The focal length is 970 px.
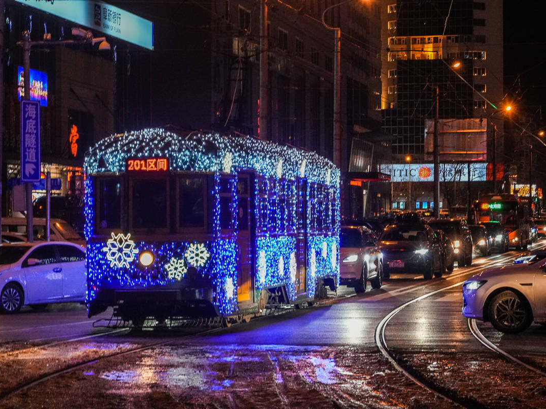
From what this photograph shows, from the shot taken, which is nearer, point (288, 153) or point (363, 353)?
point (363, 353)

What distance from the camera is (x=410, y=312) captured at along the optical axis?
723 inches

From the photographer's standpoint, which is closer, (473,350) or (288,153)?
(473,350)

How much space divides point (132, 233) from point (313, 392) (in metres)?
5.99

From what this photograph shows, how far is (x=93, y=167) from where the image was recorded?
14819mm

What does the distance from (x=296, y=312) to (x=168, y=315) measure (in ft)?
14.5

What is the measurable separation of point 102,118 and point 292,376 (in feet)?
118

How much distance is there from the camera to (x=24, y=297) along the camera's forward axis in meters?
19.9

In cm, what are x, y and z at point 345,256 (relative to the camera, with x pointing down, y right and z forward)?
(128, 178, 2383)

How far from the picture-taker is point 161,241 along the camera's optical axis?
14.5 meters

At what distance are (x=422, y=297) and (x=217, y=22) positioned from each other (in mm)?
32555

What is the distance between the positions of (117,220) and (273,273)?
9.85ft

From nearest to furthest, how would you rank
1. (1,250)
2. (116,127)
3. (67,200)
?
(1,250) → (67,200) → (116,127)

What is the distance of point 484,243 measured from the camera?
46783 mm

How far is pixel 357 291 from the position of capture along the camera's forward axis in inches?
958

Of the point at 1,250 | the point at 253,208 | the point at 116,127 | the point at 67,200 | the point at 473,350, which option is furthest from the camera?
the point at 116,127

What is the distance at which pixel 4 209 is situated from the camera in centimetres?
3943

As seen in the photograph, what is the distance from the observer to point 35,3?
3879cm

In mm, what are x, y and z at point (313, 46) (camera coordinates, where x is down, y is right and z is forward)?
(-11131, 2877, 68404)

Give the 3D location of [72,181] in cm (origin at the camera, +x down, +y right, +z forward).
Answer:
(-100, -856, 4155)

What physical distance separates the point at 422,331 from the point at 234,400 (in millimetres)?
6644

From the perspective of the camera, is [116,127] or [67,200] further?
[116,127]

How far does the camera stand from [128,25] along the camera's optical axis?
45.2 meters
